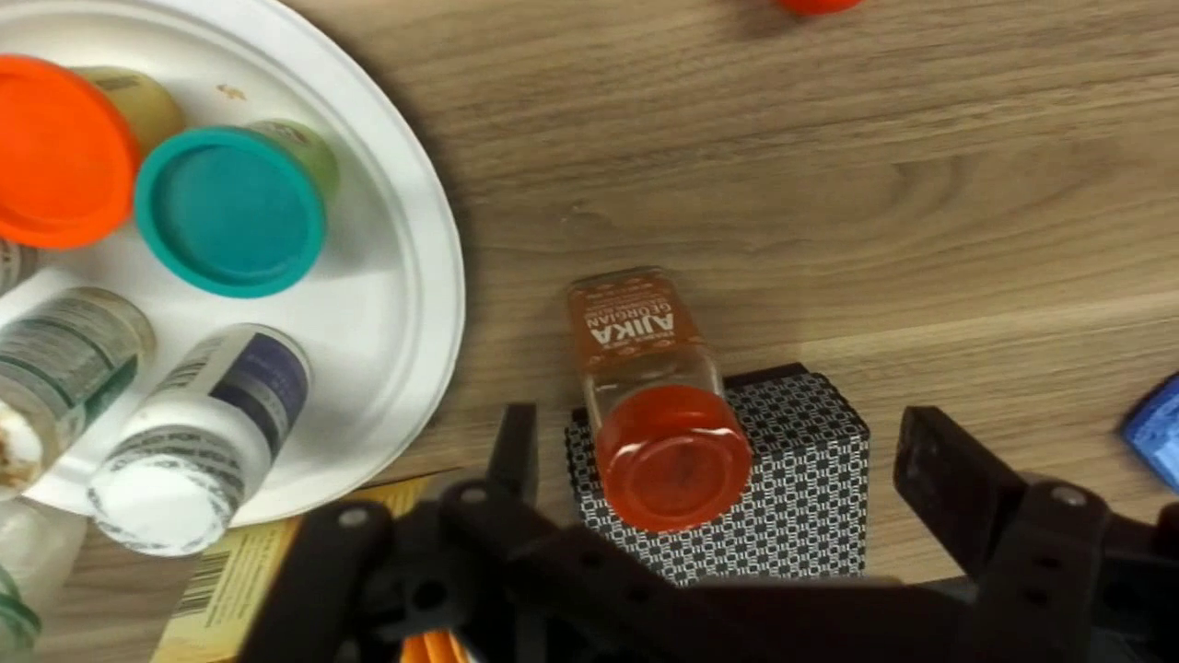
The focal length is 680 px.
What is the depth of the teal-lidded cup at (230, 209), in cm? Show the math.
Physical size ≈ 5.1 cm
Edges: (221, 295), (239, 128)
Size in the image = √((239 − 221)² + (295 − 128)²) = 168 px
Distance = focal length × physical size / size in the image = 680 × 5.1 / 168 = 20.6 cm
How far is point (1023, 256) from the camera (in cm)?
29.7
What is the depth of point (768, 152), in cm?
26.2
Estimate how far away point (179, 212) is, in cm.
19.3
